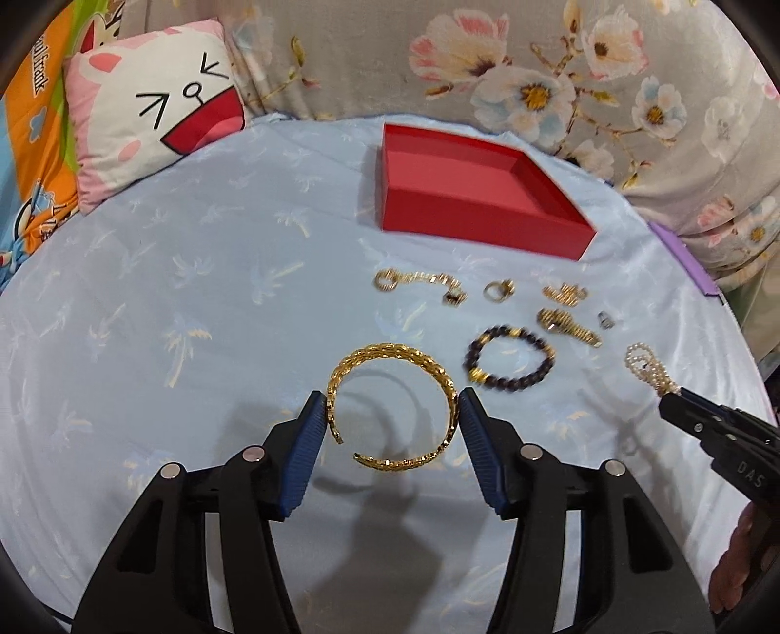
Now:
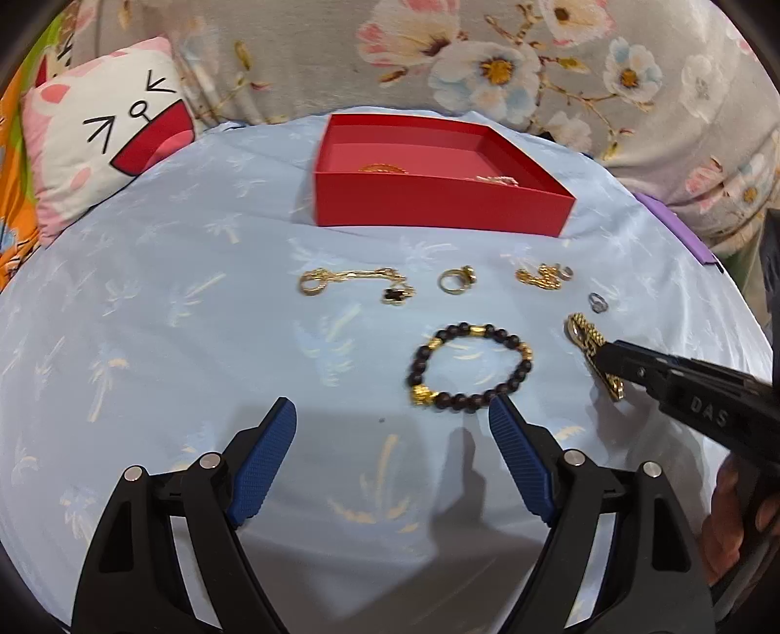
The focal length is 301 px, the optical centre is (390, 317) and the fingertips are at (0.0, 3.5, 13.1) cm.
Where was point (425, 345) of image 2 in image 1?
[477, 340]
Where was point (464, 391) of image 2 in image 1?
[506, 376]
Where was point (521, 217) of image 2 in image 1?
[549, 241]
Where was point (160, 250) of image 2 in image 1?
[229, 232]
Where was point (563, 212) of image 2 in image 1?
[585, 241]
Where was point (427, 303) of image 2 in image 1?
[476, 307]
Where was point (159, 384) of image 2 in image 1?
[248, 355]
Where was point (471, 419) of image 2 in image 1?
[510, 398]
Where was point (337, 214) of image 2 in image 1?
[400, 222]
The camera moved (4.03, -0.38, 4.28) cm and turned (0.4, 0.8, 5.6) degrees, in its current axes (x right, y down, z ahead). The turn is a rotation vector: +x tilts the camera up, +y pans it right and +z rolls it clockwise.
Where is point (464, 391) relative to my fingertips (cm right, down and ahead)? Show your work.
In image 1: (506, 376)
Lens distortion: too large to triangulate
Depth ≈ 14.6 cm
Right of the camera ≈ 3.8 cm
Down from the camera ≈ 3.8 cm
Offset = (right, down, depth) - fingertips = (3.8, 3.8, 14.6) - (0.0, 3.5, 13.1) = (3.8, 0.3, 1.5) cm
If I closed now, would that point be between the fingertips? maybe
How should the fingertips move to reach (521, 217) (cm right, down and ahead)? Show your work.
In image 1: (549, 241)
Lens distortion: too large to triangulate
Depth ≈ 24.6 cm
Right of the camera ≈ 12.0 cm
Down from the camera ≈ -9.1 cm
Offset = (right, down, depth) - fingertips = (12.0, -9.1, 24.6) - (0.0, 3.5, 13.1) = (12.0, -12.6, 11.5) cm
If I closed now, would that point be between the fingertips? no
